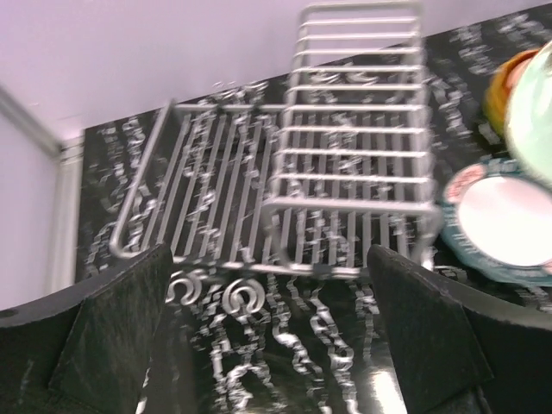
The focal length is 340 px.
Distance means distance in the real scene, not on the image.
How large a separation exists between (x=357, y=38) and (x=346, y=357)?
1.952 ft

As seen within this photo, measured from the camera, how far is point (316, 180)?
0.582 m

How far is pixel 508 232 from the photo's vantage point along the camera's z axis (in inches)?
18.82

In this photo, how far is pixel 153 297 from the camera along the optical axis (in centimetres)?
12.4

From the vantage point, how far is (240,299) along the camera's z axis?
496mm

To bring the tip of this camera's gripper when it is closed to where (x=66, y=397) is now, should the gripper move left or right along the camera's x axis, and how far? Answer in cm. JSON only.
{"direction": "left", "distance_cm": 4.4}

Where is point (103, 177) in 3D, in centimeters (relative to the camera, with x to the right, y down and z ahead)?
(-33.6, -6.4, 64.6)

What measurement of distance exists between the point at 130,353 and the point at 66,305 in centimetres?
3.4

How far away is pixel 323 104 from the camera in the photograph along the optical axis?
2.190 ft

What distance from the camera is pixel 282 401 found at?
426 millimetres

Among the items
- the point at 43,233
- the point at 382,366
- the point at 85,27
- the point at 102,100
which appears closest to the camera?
the point at 382,366

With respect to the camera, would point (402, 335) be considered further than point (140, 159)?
No

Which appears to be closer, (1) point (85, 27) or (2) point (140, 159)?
(1) point (85, 27)

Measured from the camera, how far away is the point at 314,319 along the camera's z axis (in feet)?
1.543

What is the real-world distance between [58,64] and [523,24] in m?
0.929

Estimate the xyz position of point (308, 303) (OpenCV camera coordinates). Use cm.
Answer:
(4.5, 13.3, 48.2)

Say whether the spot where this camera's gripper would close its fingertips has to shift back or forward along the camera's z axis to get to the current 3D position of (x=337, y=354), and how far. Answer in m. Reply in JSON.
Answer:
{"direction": "forward", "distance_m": 0.296}

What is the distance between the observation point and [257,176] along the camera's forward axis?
602mm

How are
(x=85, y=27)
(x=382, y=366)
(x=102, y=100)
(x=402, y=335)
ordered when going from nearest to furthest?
1. (x=402, y=335)
2. (x=382, y=366)
3. (x=85, y=27)
4. (x=102, y=100)

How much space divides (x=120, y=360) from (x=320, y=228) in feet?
1.497

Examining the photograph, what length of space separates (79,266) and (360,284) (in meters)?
0.457

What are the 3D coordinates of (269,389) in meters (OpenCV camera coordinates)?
(-0.010, 0.233, 0.434)

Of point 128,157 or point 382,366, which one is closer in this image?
point 382,366

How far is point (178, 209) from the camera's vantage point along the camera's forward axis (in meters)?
0.588

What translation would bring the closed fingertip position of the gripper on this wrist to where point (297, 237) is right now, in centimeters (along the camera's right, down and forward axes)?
(3.4, 2.4, 38.6)

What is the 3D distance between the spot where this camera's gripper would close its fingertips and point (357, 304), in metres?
0.362

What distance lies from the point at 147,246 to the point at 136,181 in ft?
0.444
